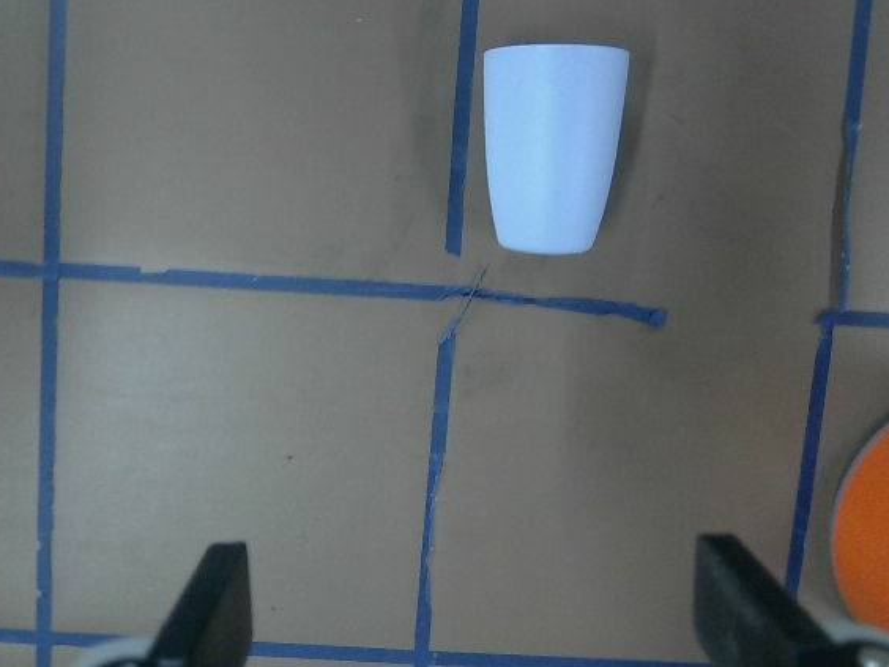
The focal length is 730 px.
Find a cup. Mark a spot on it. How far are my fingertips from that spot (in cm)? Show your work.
Where the fingertips would meet: at (467, 554), depth: about 16.0 cm
Cup: at (552, 95), depth: about 37.2 cm
Ahead = object depth - fingertip depth = 37.2 - 16.0 = 21.2 cm
Right of the fingertips: about 5.9 cm
Down from the fingertips: about -15.7 cm
Total distance = sqrt(ahead^2 + right^2 + down^2) = sqrt(21.2^2 + 5.9^2 + (-15.7)^2) = 27.0 cm
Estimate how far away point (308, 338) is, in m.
0.45
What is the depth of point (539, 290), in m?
0.45
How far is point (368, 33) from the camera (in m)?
0.43
